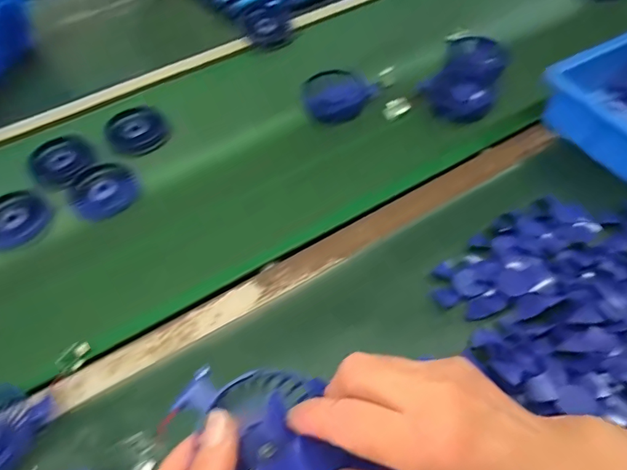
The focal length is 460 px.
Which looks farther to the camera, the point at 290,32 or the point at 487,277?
the point at 290,32

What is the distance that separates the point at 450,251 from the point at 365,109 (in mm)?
269

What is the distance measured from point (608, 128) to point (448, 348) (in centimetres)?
31.2

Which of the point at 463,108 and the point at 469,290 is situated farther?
the point at 463,108

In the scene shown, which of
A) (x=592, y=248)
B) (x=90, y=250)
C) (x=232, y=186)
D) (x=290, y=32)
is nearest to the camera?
(x=592, y=248)

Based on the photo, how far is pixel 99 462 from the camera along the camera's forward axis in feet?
1.154

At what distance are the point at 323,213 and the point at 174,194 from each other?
0.656 feet

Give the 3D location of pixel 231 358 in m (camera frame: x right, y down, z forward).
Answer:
(-0.079, 0.118, 0.441)

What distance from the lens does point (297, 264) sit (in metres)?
0.516

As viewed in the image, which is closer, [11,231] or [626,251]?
[626,251]

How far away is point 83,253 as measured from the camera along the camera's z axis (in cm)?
55.2

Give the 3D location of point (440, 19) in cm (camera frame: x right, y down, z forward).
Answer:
(27.9, -47.4, 103.6)

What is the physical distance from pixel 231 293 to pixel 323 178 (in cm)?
22.9

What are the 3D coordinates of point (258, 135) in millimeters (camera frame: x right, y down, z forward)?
(-78, -140, 654)

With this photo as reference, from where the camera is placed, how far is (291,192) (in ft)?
2.063

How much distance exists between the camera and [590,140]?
1.828 feet

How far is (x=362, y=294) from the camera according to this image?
0.474 metres

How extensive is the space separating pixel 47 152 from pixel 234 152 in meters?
0.260

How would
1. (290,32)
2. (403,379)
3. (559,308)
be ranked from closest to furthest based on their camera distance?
(403,379) → (559,308) → (290,32)

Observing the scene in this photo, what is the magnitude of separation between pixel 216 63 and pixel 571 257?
1.986 feet

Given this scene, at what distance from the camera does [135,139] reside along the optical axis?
660 mm

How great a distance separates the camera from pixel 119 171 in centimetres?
59.7

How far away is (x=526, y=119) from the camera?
2.054ft
